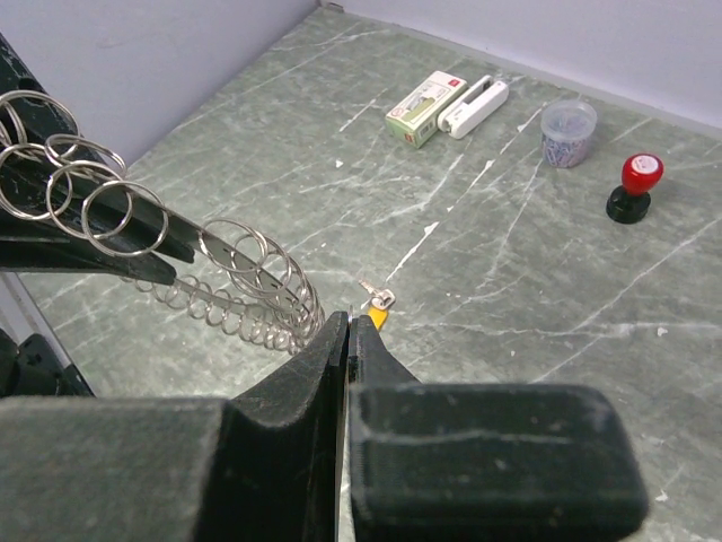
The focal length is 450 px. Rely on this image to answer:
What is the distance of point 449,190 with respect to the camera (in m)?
0.566

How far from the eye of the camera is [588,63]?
59.3cm

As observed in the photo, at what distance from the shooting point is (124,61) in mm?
681

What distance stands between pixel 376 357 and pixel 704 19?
0.581m

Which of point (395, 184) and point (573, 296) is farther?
point (395, 184)

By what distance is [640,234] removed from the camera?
0.479 m

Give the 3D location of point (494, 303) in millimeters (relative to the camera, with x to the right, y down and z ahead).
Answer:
(135, 38, 479)

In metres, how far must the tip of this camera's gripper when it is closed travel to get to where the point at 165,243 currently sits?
0.095

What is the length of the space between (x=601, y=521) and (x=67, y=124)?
0.193 meters

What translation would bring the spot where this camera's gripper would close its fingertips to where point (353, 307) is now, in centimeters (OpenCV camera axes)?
(-1.5, 2.9, 36.6)

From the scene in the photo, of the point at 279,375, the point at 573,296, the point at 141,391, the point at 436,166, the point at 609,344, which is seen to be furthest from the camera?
the point at 436,166

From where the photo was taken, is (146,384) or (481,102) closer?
(146,384)

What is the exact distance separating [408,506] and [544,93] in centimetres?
67.9

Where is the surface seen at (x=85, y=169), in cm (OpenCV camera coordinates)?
(-9.2, -3.2, 14.2)

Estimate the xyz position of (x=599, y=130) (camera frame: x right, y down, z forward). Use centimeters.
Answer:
(29.2, -17.4, 55.8)

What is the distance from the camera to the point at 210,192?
66.7 cm

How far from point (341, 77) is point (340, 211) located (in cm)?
27.9

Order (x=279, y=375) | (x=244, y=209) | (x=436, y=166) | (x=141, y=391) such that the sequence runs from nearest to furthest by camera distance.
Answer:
(x=279, y=375) < (x=141, y=391) < (x=436, y=166) < (x=244, y=209)

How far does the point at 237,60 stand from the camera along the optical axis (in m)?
0.820

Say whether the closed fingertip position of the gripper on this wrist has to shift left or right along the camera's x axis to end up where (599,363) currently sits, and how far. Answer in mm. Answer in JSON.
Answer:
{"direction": "right", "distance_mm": 225}

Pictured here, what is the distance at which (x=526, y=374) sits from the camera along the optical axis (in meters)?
0.435

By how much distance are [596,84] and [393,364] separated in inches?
25.48

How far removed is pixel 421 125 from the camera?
0.588 meters

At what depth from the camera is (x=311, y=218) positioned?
59.6 cm

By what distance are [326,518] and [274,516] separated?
0.034 metres

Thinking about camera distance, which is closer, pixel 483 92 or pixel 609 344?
pixel 609 344

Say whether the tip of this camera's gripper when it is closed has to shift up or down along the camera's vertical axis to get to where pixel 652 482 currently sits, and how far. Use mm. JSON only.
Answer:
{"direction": "down", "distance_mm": 164}
